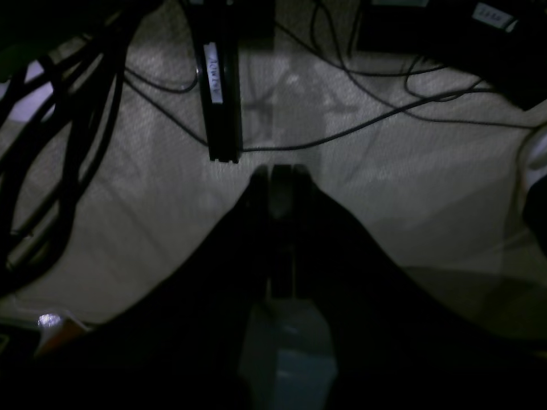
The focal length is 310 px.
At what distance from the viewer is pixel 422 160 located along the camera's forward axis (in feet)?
1.31

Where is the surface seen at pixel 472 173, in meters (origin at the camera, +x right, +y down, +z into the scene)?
(0.273, -0.043, 0.401)

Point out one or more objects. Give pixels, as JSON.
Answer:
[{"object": "black rail", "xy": [219, 85]}]

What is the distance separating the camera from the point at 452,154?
0.39 m

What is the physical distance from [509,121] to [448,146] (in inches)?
2.86

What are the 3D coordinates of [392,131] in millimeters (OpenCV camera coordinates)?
(152, -94, 383)

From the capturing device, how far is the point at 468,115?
353 mm

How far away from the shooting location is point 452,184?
16.43 inches

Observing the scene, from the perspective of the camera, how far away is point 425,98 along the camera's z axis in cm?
34.9

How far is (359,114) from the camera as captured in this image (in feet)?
1.24

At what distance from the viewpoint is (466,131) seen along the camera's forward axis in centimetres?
36.4

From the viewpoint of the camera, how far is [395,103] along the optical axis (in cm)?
36.0
